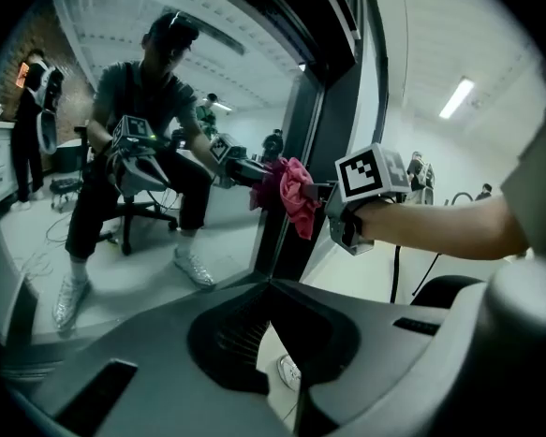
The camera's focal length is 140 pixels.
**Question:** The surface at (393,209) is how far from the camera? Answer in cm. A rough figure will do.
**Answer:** 16

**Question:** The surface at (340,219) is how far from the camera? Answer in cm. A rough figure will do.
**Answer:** 21

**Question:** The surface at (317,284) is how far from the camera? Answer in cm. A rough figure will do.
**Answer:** 72

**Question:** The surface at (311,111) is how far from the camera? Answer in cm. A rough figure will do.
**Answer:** 33

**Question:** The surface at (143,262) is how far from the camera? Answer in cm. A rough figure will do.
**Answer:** 52

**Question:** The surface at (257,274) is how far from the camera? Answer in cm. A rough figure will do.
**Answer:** 50

